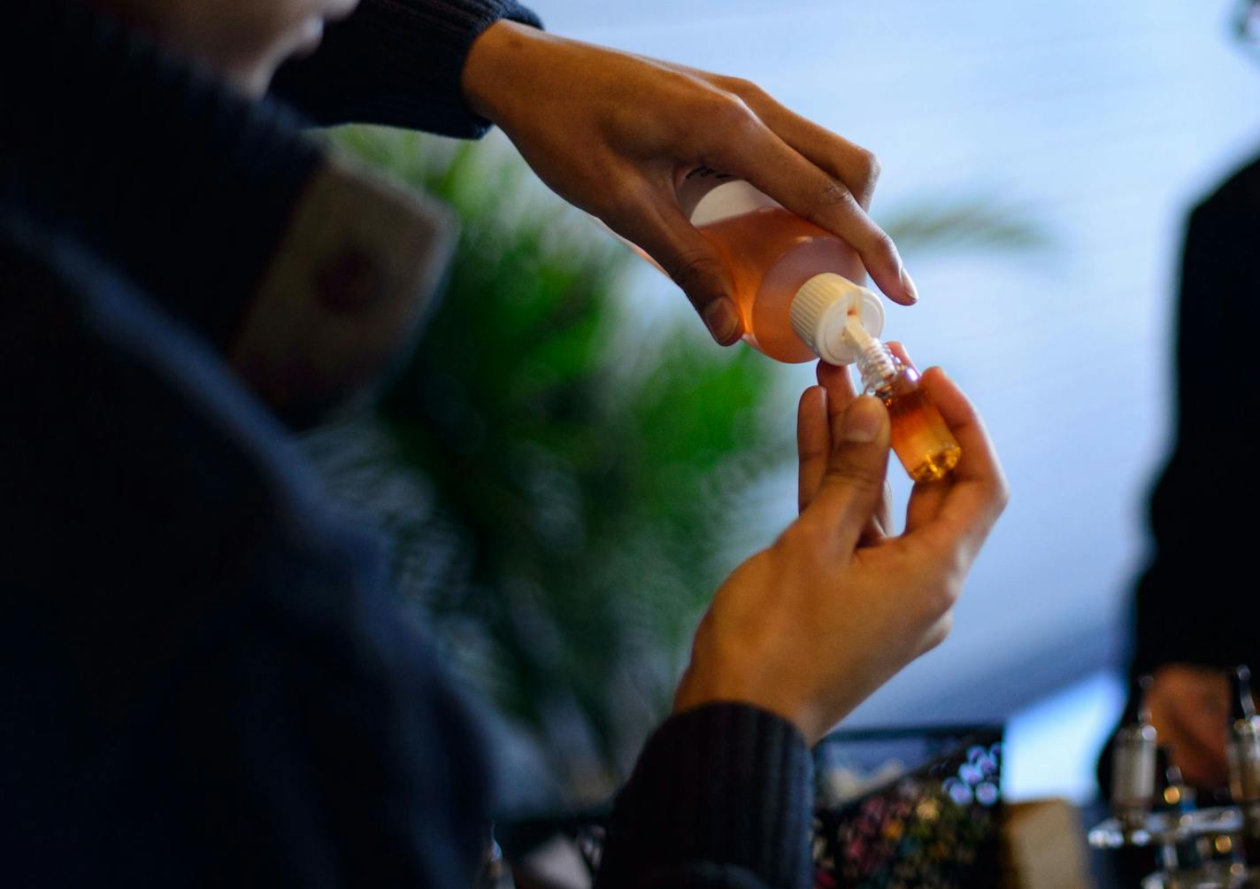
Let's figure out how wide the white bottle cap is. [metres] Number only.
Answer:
0.030
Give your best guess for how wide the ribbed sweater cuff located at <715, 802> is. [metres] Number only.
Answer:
0.061
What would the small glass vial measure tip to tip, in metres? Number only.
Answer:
0.062
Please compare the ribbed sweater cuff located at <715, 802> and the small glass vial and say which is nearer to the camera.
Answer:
ribbed sweater cuff
